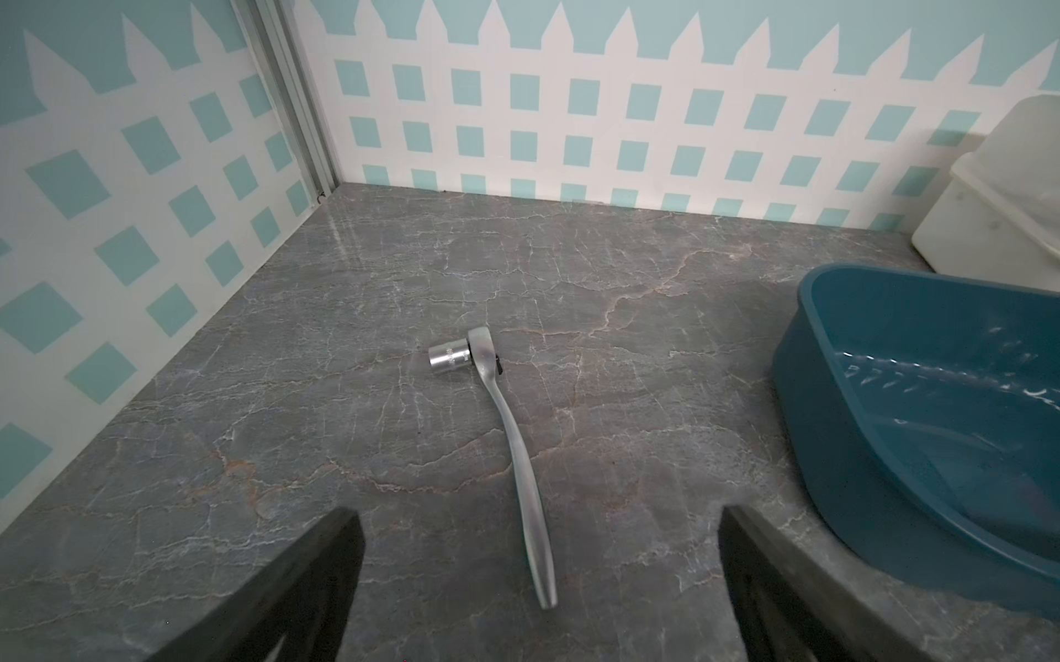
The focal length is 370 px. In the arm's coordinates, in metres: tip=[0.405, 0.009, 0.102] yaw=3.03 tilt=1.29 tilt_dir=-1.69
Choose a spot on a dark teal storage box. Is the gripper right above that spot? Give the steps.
Dark teal storage box: at (918, 362)
Where the gripper would land: (528, 618)
Error right in the picture ≈ 0.271 m
Error up in the picture ≈ 0.135 m
Picture right, in the arm's axes = (cos(yaw), sin(yaw)) = (cos(3.03), sin(3.03)) = (-0.994, 0.111)
Picture up, in the arm's axes = (-sin(yaw), cos(yaw)) = (-0.111, -0.994)
Move = error right * picture right + error up * picture up = 0.271 * (-0.994, 0.111) + 0.135 * (-0.111, -0.994) = (-0.284, -0.104) m
Goal = tip + move = (0.405, 0.009) + (-0.284, -0.104) = (0.121, -0.095) m
Length of the move = sqrt((-0.284)^2 + (-0.104)^2) = 0.302 m
Lined up (within 0.02 m)? 0.302 >= 0.02, so no
